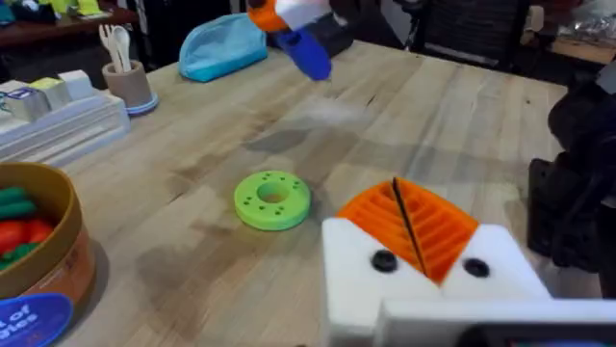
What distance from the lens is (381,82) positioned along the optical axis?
743mm

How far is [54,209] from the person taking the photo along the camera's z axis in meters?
0.317

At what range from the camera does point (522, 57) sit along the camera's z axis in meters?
1.479

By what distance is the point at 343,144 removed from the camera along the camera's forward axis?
0.537 metres

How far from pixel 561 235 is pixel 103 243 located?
19.10 inches

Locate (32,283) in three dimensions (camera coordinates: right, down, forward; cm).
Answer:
(-17.9, 7.0, 23.0)

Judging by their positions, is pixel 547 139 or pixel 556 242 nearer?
pixel 556 242

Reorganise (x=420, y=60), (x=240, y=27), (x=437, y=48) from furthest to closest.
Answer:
1. (x=437, y=48)
2. (x=420, y=60)
3. (x=240, y=27)

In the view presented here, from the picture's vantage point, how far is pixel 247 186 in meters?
0.413

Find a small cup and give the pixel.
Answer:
[129, 86]

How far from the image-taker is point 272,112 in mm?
604

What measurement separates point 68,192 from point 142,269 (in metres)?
0.098

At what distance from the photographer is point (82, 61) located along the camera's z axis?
8.963 feet

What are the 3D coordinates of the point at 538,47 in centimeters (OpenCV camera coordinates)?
(93.3, -51.7, 140.1)

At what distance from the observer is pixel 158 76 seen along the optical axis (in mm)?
688

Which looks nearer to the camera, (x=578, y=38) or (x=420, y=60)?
(x=420, y=60)

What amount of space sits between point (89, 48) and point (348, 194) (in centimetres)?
330.0

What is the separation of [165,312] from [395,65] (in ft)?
2.396
